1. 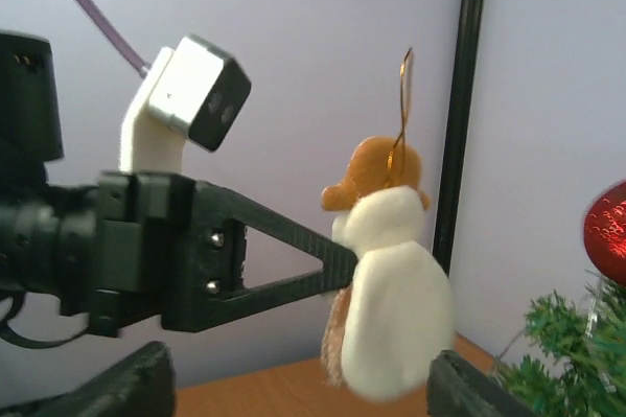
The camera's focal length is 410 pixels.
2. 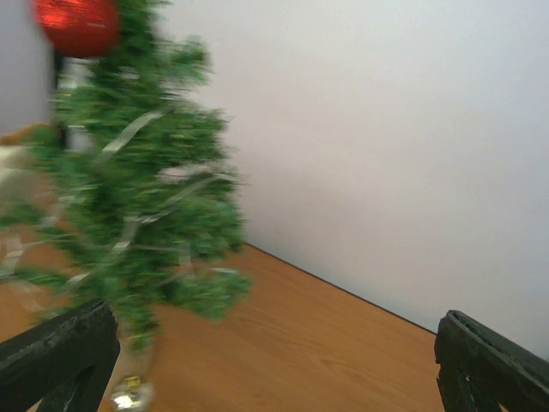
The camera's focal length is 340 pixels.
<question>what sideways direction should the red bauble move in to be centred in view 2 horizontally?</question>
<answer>Right</answer>
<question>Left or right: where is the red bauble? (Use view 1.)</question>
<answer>Right</answer>
